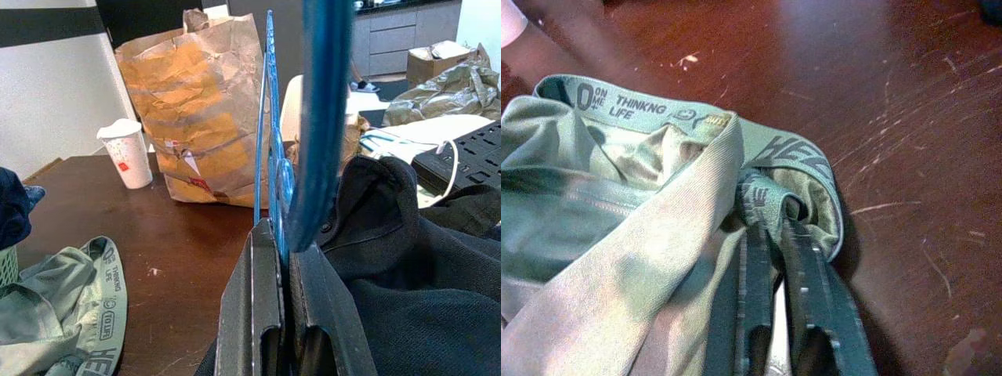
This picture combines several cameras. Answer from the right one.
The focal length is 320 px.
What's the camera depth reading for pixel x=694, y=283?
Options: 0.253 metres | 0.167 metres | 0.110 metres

0.110 metres

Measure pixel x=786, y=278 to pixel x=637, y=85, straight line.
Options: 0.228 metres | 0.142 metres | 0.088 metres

0.228 metres

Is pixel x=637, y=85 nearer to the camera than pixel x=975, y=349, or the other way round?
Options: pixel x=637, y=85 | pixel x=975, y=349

pixel x=975, y=349

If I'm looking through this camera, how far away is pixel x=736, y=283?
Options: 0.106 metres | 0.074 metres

0.074 metres

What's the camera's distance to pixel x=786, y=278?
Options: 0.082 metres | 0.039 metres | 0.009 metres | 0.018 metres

0.082 metres

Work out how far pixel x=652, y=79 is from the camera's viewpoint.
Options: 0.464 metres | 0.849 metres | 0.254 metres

0.254 metres

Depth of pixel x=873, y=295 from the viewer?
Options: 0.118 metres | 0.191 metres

0.118 metres

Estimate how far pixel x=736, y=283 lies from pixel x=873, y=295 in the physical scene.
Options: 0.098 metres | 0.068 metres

0.068 metres

